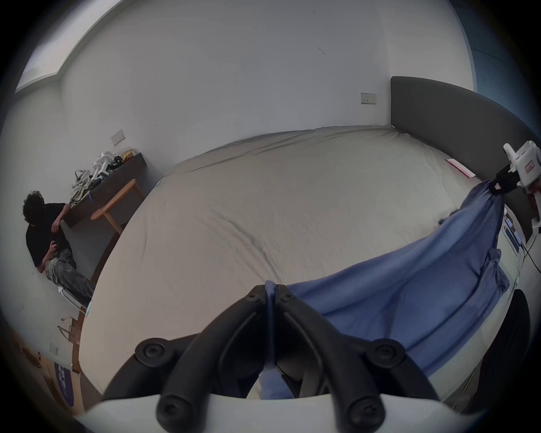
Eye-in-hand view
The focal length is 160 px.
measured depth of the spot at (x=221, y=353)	4.5cm
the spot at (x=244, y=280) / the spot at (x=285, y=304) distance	26.0cm
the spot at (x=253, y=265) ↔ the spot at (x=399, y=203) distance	46.2cm
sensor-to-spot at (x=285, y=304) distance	8.1cm
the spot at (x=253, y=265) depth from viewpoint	34.3cm
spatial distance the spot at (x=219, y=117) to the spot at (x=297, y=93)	61.2cm
